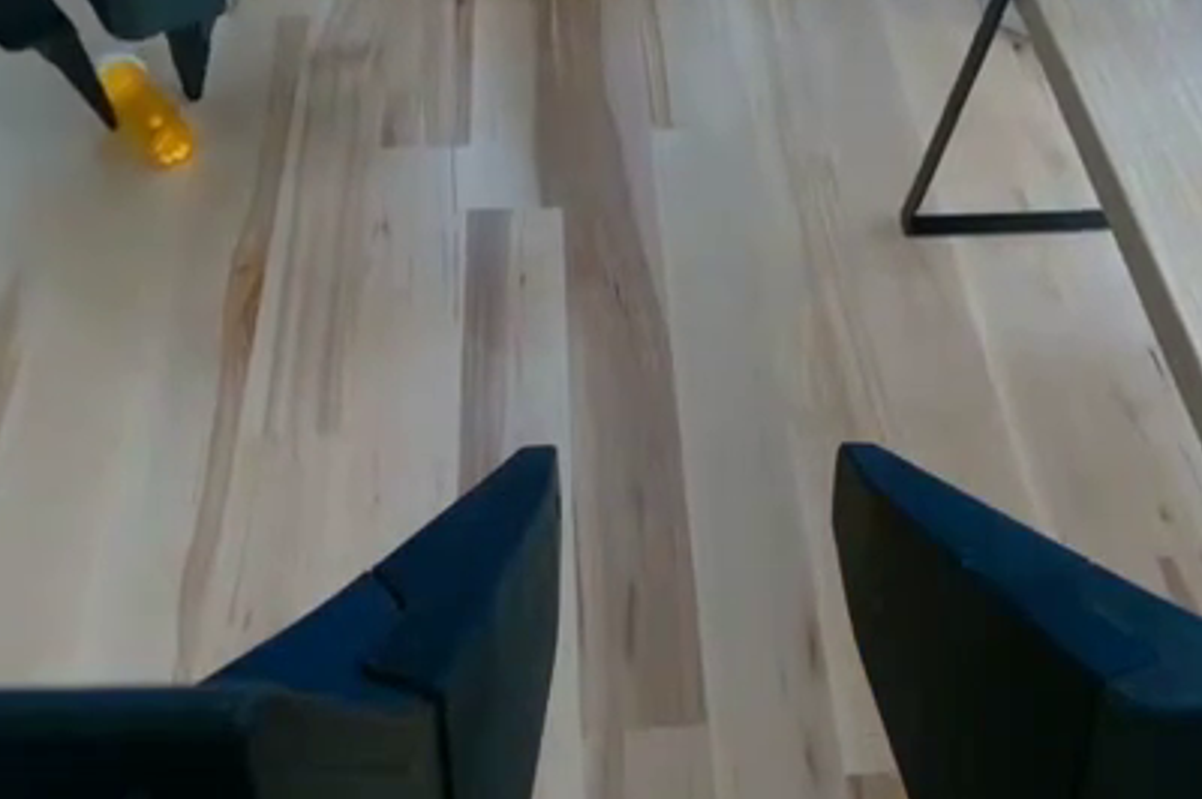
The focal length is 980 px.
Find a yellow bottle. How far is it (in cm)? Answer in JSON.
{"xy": [157, 130], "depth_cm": 45.3}
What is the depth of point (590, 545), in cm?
36.5
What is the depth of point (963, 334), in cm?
42.3
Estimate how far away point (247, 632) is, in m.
0.342
